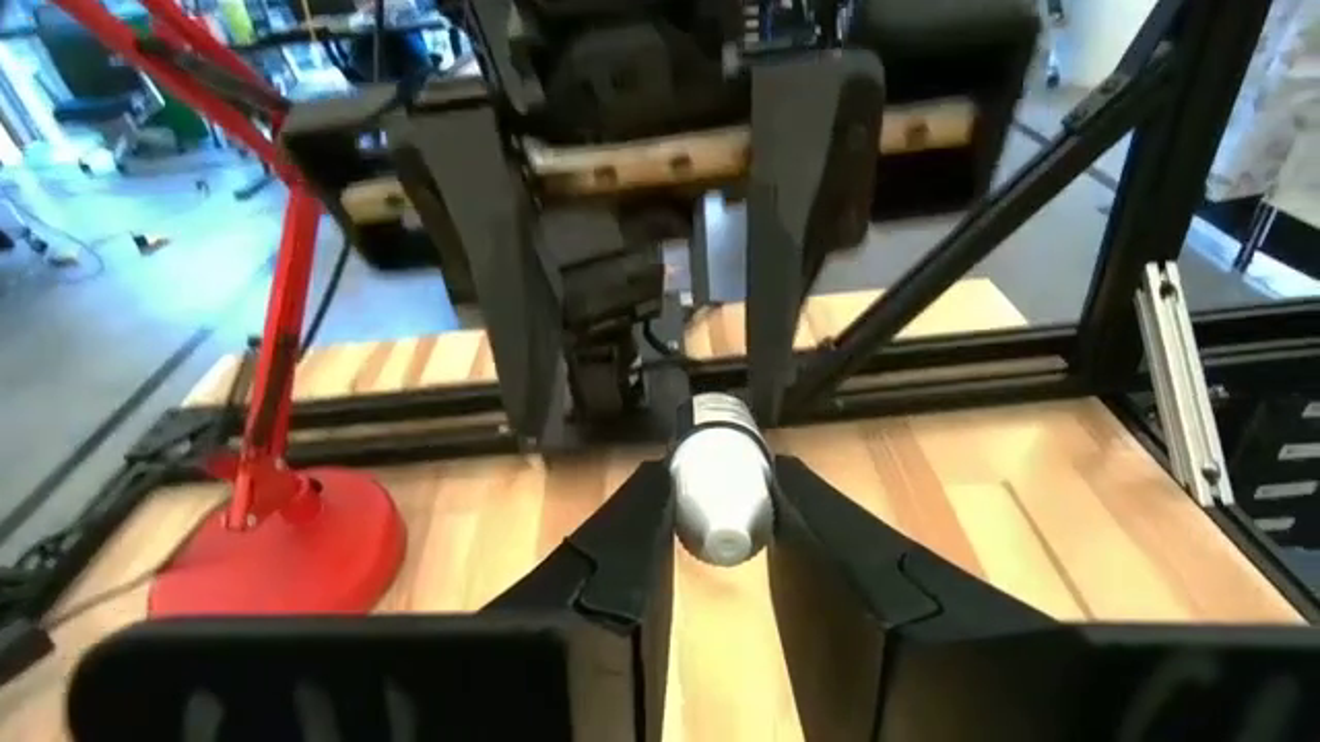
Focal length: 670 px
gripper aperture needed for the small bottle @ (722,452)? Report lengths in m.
Roughly 0.014 m.
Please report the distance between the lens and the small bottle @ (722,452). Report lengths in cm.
Roughly 10.0 cm.
